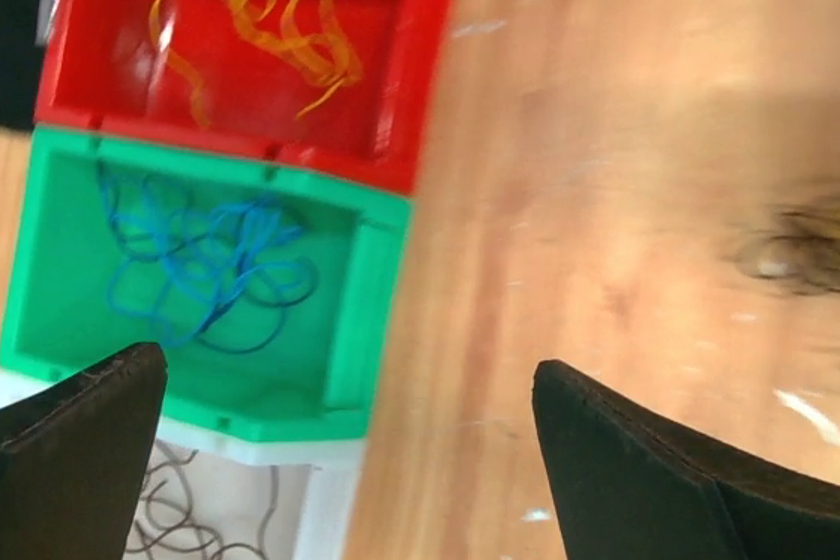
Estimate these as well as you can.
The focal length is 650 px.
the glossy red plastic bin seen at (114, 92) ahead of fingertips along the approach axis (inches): 8.5
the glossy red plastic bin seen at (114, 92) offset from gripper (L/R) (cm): left by 12.8
